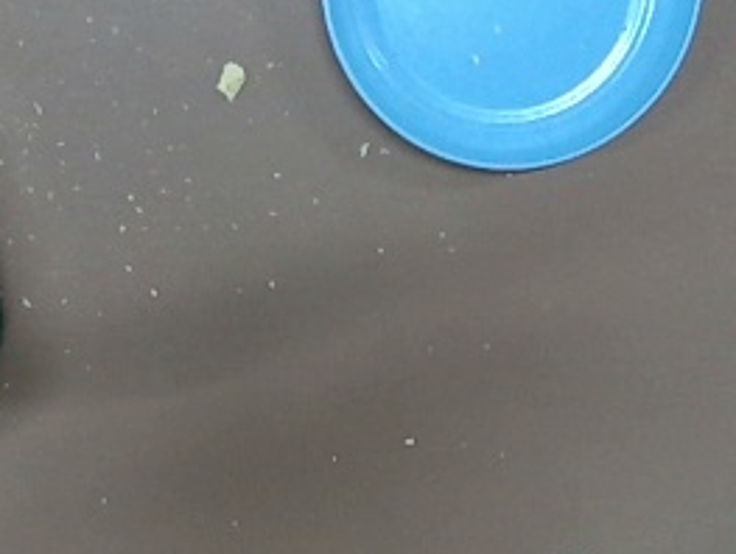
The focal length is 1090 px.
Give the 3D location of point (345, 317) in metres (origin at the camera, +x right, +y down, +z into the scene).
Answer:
(-0.013, 0.021, 0.608)

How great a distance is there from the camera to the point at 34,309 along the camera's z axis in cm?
59.2

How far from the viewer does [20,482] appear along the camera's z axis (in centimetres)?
61.3

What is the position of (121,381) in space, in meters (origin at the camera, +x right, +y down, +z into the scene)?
(-0.138, 0.058, 0.605)

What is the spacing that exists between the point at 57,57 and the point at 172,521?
0.881 feet

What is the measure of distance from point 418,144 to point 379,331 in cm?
11.0

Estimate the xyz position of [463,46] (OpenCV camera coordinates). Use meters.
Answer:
(0.050, -0.123, 0.573)

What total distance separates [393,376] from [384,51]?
0.594ft

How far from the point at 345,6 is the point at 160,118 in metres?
0.116

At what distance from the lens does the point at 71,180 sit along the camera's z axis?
0.578 meters

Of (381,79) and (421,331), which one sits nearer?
(381,79)

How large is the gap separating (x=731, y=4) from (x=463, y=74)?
0.153 m

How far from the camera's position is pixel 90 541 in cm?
62.4

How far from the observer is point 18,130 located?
0.569 meters

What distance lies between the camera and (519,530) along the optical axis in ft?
2.115

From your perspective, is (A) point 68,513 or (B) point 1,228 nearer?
(B) point 1,228

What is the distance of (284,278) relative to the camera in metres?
0.600

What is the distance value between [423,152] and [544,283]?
100 millimetres

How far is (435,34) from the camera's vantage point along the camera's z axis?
1.871 feet

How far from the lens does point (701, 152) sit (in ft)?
1.988
